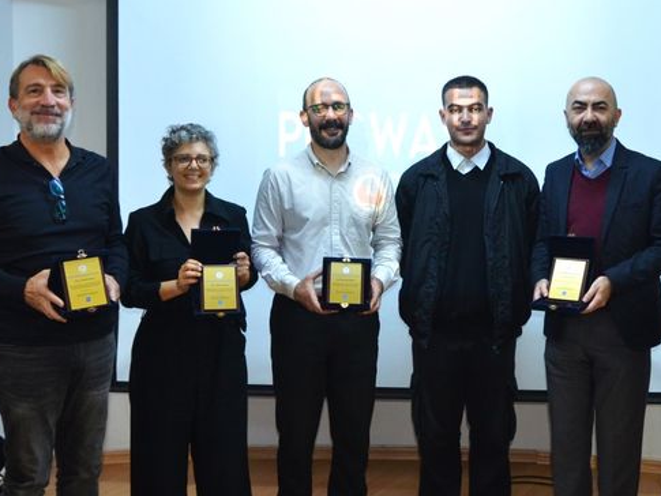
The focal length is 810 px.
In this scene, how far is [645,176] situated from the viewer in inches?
118

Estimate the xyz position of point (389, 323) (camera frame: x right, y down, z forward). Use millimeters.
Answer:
(312, 404, 4338)

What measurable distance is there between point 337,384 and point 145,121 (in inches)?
76.1

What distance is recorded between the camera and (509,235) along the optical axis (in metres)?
3.15

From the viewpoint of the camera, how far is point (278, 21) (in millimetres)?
4210

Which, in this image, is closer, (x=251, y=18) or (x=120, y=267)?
(x=120, y=267)

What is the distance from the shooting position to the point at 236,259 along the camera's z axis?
9.31 feet

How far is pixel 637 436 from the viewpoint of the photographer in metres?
3.00

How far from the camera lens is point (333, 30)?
165 inches

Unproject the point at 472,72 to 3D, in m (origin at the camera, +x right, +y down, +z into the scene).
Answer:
(0.73, -0.90, 4.19)

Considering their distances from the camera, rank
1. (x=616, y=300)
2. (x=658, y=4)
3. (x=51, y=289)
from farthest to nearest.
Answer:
(x=658, y=4) > (x=616, y=300) > (x=51, y=289)

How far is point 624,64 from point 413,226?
1.69 meters

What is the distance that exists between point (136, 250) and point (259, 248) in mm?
504

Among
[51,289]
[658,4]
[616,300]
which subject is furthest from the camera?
[658,4]

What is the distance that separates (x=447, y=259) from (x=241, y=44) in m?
1.78

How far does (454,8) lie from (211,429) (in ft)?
8.29

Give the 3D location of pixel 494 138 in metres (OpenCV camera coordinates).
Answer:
(0.84, -0.57, 4.21)

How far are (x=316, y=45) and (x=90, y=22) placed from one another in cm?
127

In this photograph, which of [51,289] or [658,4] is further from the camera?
[658,4]

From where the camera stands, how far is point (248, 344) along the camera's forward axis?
431 cm

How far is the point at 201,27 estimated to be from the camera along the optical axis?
13.8 feet

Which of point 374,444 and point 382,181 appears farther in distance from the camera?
point 374,444

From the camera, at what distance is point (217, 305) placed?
107 inches
